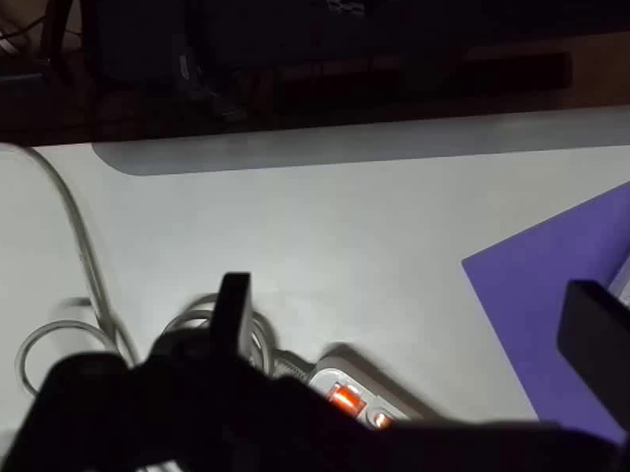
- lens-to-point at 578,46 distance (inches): 45.9
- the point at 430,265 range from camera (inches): 20.9
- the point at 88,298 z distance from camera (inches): 22.4
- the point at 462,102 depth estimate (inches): 46.9
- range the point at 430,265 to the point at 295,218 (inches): 5.2
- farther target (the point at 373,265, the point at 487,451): point at 373,265
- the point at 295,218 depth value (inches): 21.3
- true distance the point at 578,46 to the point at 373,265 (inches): 34.8
